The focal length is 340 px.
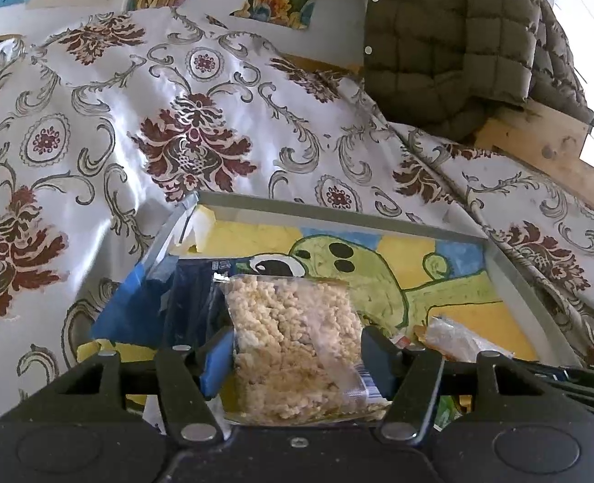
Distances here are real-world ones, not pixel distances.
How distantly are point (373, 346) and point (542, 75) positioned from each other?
80.2cm

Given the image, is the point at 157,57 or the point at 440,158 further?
the point at 440,158

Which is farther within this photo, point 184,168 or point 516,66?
point 516,66

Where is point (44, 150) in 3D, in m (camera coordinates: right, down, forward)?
(-0.283, -0.104, 0.296)

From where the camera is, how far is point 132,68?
404mm

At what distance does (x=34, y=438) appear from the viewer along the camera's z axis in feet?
0.15

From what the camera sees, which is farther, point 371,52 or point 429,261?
point 371,52

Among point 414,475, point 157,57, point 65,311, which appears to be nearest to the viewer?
point 414,475

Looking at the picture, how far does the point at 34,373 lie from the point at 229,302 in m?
0.12

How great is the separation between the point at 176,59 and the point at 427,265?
18.13 inches

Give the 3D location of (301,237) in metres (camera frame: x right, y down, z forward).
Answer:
(0.004, -0.004, 0.354)

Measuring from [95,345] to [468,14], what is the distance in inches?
31.24

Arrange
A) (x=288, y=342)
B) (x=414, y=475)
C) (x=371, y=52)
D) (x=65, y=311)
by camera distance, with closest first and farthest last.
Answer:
(x=414, y=475)
(x=288, y=342)
(x=65, y=311)
(x=371, y=52)

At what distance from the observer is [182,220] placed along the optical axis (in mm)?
311

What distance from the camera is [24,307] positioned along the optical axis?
16.7 cm

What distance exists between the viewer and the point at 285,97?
1.665ft

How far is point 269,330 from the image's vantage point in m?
0.16

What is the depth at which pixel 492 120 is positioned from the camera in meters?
0.58

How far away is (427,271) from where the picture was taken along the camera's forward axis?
34.1 centimetres

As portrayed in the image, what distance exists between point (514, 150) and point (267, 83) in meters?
0.46

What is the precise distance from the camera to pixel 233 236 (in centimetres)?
33.4

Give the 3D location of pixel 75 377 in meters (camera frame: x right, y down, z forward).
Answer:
(-0.059, 0.036, 0.071)

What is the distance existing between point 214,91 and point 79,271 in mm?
342
